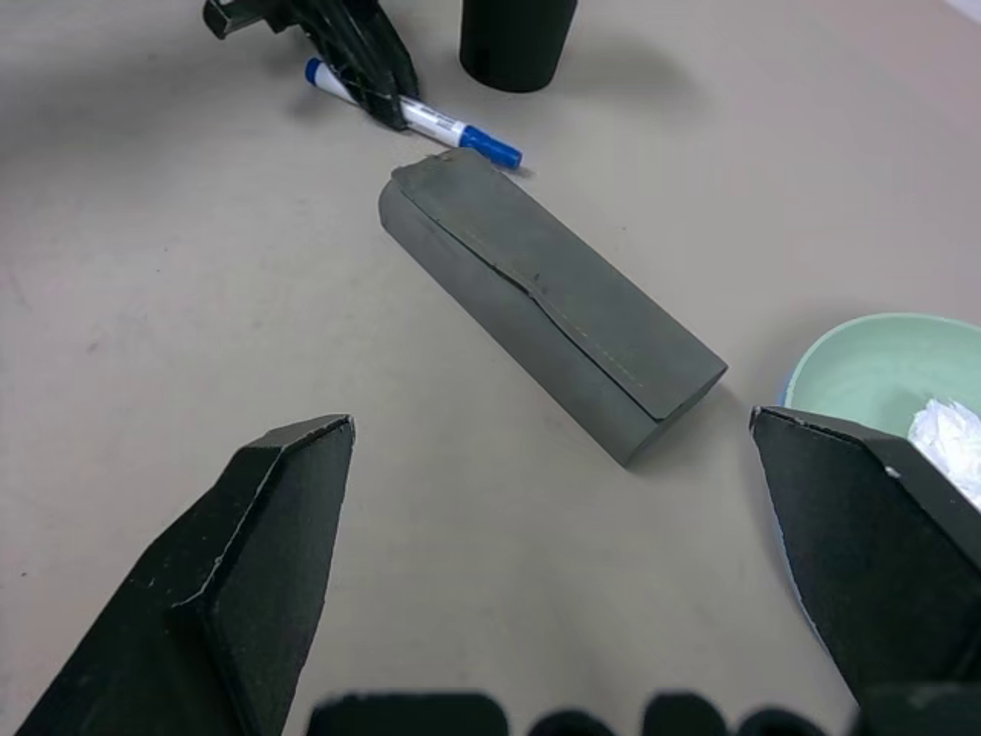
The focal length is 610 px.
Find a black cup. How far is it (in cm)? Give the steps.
Pixel: (512, 39)
Opposite edges: (460, 46), (563, 46)
Span in the image = 563 - 460 = 103 px
True span ≈ 5.9 cm
Distance from the camera = focal length × true span / span in the image = 610 × 5.9 / 103 = 34.9 cm
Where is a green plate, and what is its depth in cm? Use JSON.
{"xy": [874, 371], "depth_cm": 25.1}
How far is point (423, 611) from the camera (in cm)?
17.9
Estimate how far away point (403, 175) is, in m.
0.250
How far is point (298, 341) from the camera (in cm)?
22.9
